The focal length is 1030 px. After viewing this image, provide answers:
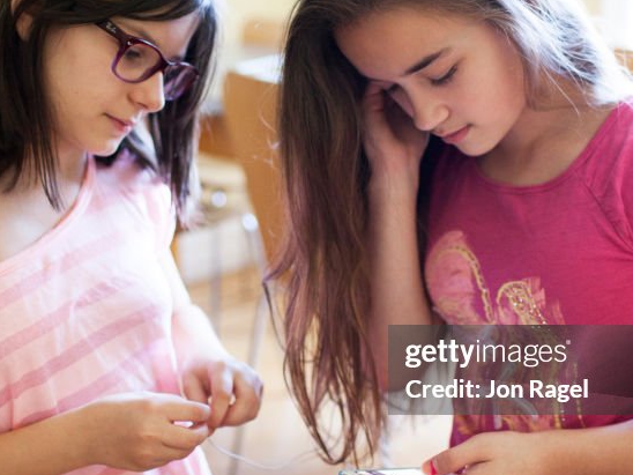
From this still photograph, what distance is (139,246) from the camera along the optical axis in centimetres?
113

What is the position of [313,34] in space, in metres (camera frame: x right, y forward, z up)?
(0.00, 1.06, 0.21)

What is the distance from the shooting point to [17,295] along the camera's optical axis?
3.22ft

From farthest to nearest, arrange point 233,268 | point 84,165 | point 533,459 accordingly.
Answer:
point 233,268, point 84,165, point 533,459

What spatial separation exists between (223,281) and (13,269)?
2405 millimetres

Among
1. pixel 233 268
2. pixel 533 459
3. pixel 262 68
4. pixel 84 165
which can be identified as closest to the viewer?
pixel 533 459

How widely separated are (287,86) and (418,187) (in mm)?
218

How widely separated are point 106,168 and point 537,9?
0.50 m

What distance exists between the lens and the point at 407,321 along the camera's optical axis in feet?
3.92

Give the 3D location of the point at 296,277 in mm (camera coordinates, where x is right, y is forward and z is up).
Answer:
(-24, 1202, -47)

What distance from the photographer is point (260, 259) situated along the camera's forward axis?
2206 millimetres

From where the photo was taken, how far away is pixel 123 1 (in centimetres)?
97

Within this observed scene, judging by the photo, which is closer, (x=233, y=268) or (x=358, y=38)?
(x=358, y=38)

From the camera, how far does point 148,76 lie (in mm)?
1008

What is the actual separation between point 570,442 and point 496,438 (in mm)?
73

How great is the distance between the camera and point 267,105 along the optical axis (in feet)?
4.99

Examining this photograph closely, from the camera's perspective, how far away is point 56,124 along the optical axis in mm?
1043

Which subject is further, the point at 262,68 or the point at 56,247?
the point at 262,68

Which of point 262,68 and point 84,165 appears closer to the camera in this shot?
point 84,165

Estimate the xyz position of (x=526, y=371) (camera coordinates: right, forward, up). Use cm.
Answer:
(22, 108, -14)

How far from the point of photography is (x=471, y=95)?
3.38 ft

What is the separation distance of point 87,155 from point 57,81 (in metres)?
0.14

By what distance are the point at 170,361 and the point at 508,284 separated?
14.7 inches
